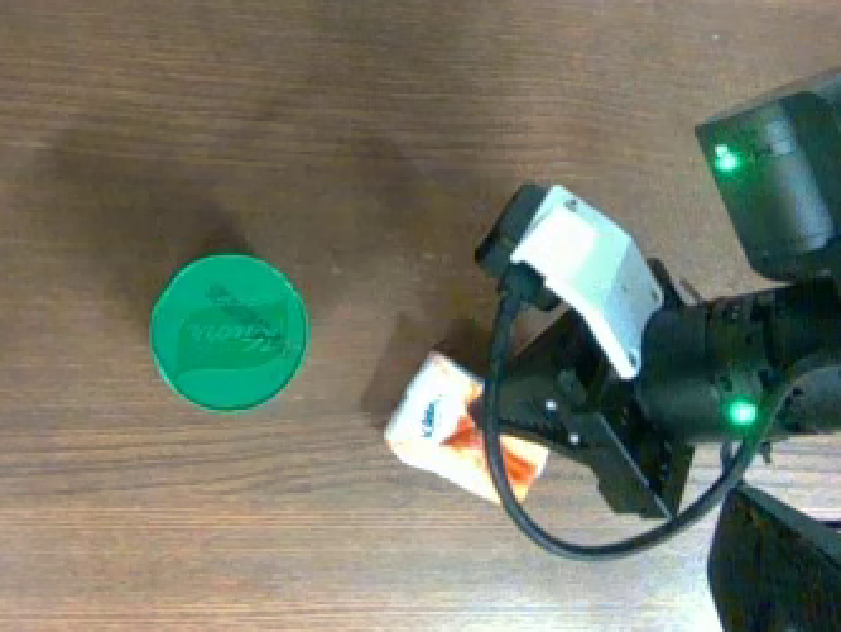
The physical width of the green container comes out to 6.4 cm.
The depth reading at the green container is 34.0 cm.
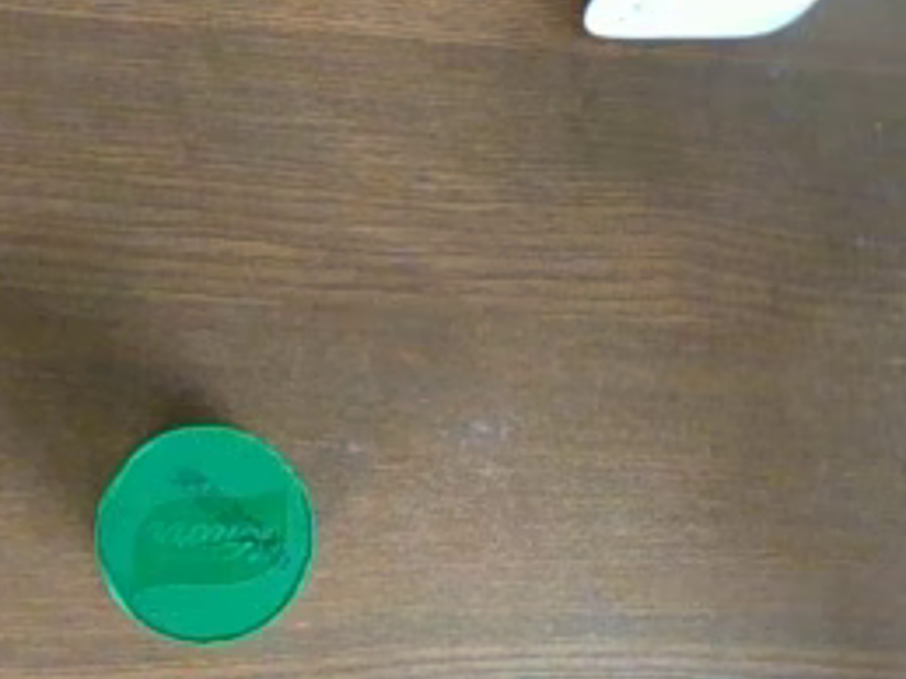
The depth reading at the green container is 34.0 cm.
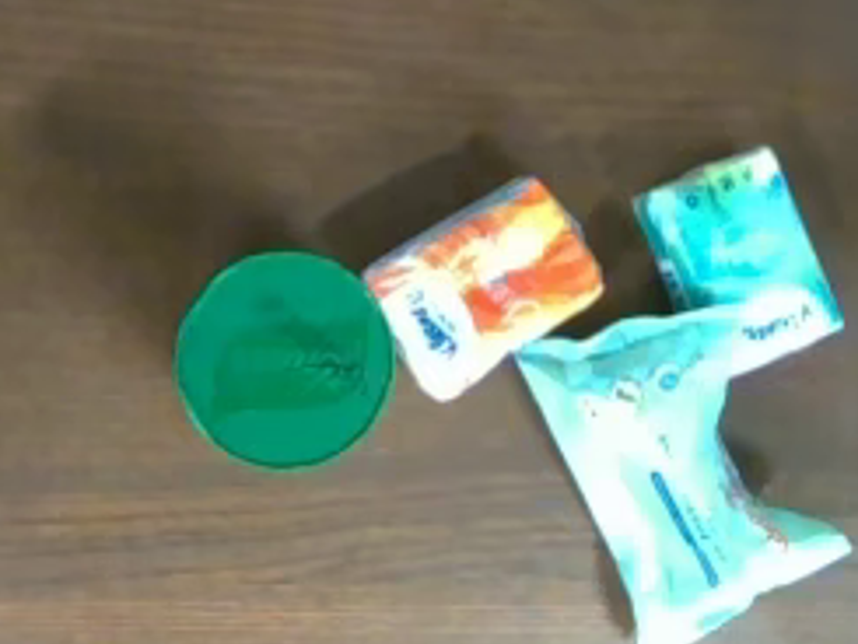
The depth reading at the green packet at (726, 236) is 41.7 cm.
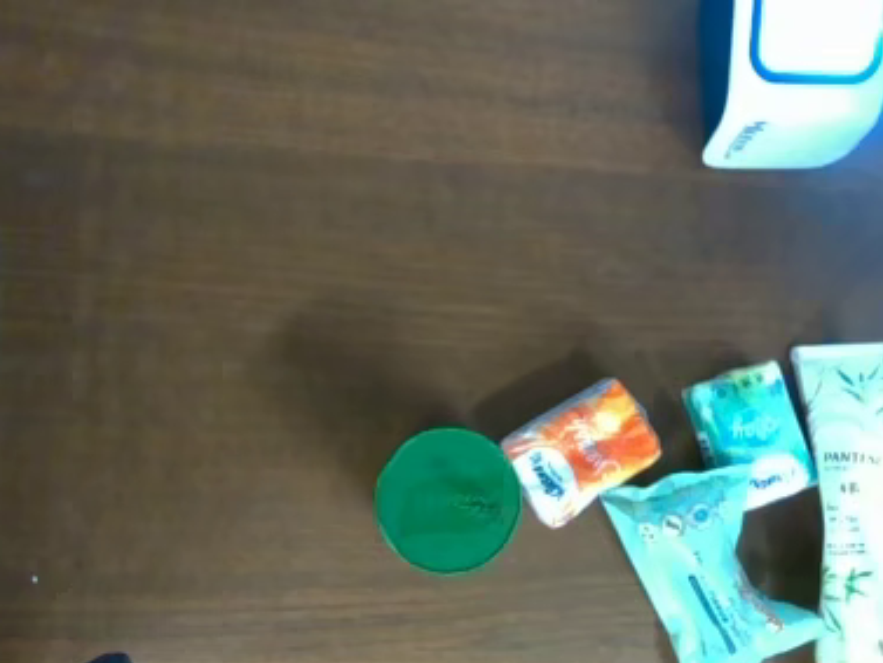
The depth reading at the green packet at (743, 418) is 41.7 cm.
